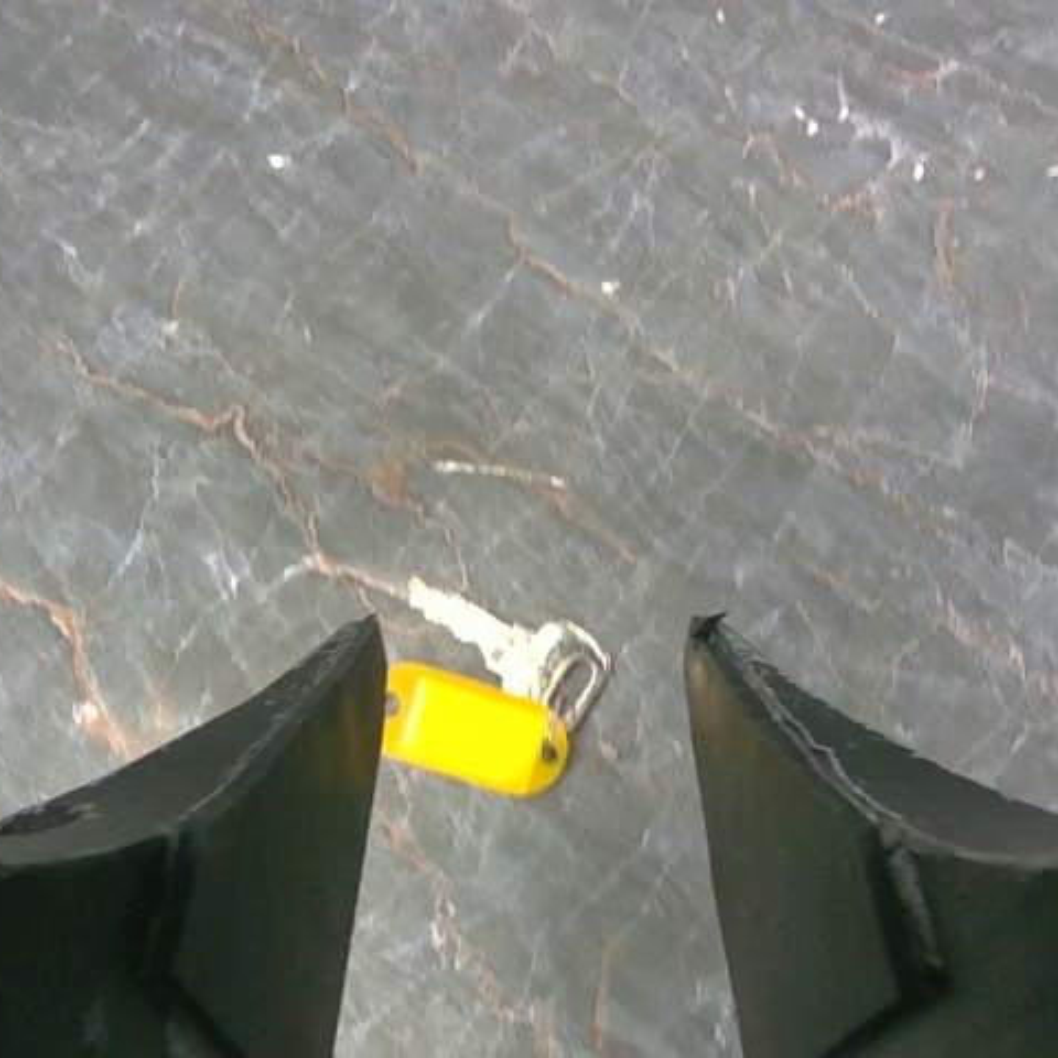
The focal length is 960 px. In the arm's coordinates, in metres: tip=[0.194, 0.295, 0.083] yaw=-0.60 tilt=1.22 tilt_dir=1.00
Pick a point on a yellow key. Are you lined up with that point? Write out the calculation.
Yellow key: at (479, 726)
Spot straight below the gripper: (562, 711)
Offset right in the picture: about -0.017 m
Offset up in the picture: about -0.005 m
Picture right, in the arm's axes = (cos(yaw), sin(yaw)) = (cos(-0.60), sin(-0.60)) = (0.825, -0.565)
Picture up, in the arm's axes = (-sin(yaw), cos(yaw)) = (0.565, 0.825)
Move = offset right * picture right + offset up * picture up = -0.017 * (0.825, -0.565) + (-0.005) * (0.565, 0.825) = (-0.017, 0.005) m
Target = tip + move = (0.194, 0.295) + (-0.017, 0.005) = (0.177, 0.300) m
Distance to move = sqrt((-0.017)^2 + 0.005^2) = 0.018 m
Lined up (within 0.02 m)? 0.018 < 0.02, so yes
